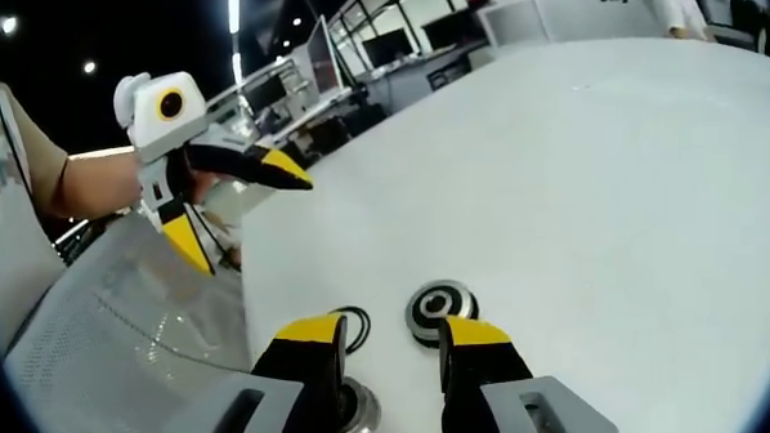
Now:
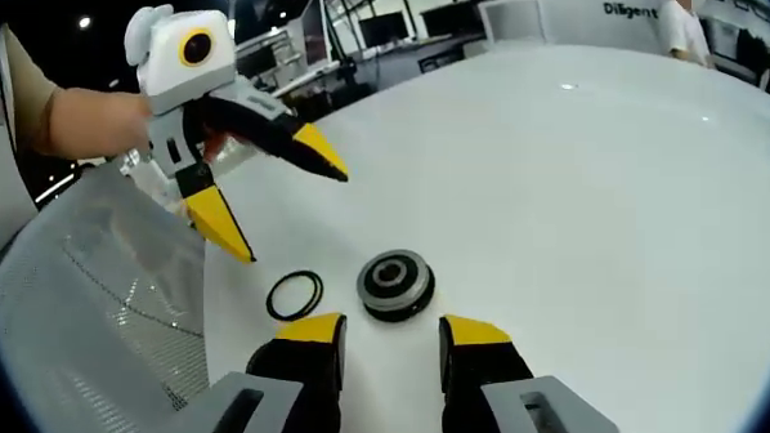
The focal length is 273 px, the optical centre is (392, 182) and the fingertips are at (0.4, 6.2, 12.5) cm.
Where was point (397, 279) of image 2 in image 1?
[443, 309]
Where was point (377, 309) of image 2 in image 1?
[426, 339]
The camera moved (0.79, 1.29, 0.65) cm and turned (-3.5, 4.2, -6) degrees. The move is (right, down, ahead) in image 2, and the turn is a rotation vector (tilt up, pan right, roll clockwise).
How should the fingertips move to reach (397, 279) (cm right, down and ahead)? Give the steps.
Same point in image 1: (443, 309)
Lens distortion: too large to triangulate
Depth ≈ 14.0 cm
Right of the camera ≈ 0.3 cm
Down from the camera ≈ 5.2 cm
From the fingertips = (right, down, depth) - fingertips = (0.3, 5.2, 14.0) - (0.4, 6.2, 12.5) = (-0.1, -1.0, 1.5) cm
Between the fingers? maybe
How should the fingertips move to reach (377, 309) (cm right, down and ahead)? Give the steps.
Same point in image 1: (426, 339)
Lens distortion: too large to triangulate
Depth ≈ 13.7 cm
Right of the camera ≈ -0.8 cm
Down from the camera ≈ 6.9 cm
From the fingertips = (right, down, depth) - fingertips = (-0.8, 6.9, 13.7) - (0.4, 6.2, 12.5) = (-1.2, 0.7, 1.2) cm
Between the fingers? maybe
